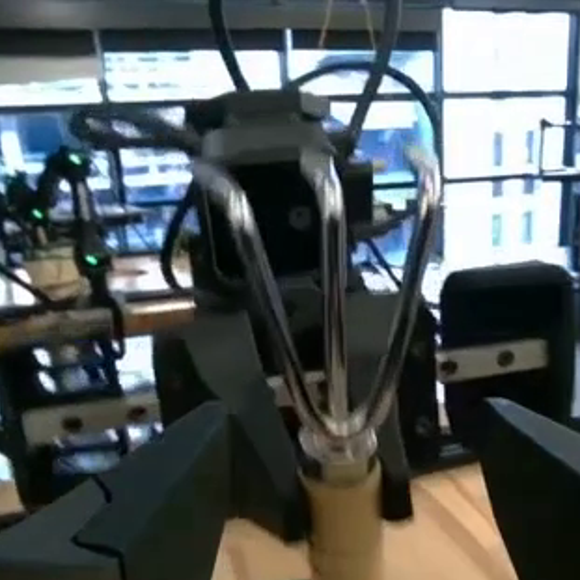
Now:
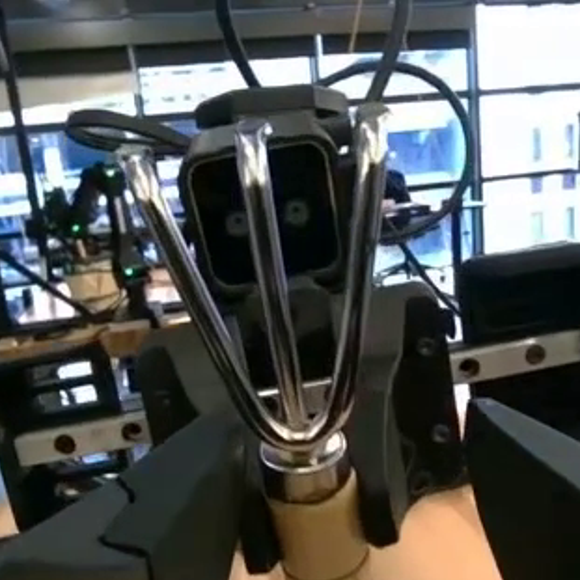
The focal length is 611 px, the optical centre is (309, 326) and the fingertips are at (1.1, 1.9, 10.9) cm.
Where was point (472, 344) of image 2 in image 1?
[450, 347]
